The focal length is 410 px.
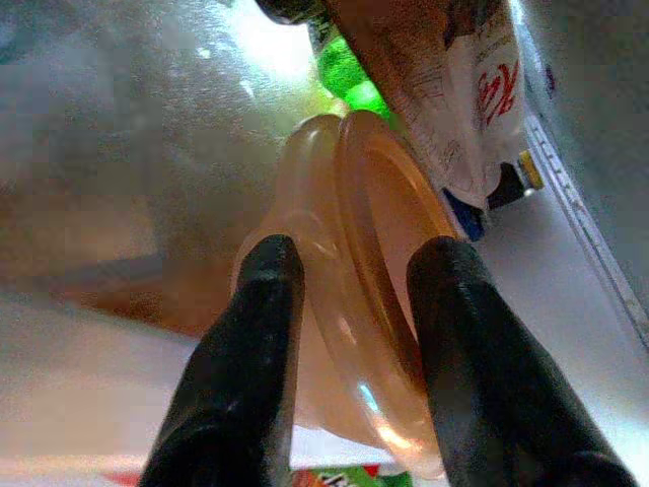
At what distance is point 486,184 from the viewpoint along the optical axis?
294mm

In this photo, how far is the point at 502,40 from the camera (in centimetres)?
28.8

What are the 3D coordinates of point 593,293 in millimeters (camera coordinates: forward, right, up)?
(437, 277, -56)

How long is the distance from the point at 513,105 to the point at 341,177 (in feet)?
0.99

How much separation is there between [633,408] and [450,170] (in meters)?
0.30

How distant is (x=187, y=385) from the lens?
0.200ft

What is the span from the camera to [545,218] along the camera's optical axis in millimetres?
485

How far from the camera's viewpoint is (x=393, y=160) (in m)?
0.16

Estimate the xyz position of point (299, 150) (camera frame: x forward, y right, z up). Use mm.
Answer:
(118, -9, 26)

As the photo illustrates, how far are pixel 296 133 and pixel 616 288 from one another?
0.44 meters

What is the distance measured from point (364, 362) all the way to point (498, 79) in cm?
29.1

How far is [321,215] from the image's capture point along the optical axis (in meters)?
0.10

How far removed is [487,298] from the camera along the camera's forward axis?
71 mm

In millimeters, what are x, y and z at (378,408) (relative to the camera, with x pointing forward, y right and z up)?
(86, 10, -35)

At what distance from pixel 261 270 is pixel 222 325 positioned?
1.6 centimetres

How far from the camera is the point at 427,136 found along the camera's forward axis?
0.28 metres

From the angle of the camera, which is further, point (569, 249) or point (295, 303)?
point (569, 249)

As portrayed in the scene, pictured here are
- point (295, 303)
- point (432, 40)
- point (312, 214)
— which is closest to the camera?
point (295, 303)

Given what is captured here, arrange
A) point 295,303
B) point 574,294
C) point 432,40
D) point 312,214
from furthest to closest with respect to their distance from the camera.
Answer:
point 574,294 > point 432,40 > point 312,214 > point 295,303

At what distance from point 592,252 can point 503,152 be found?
0.18 meters

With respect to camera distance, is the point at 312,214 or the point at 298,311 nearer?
the point at 298,311

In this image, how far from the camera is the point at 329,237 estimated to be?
0.316 feet

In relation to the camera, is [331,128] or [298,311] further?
[331,128]
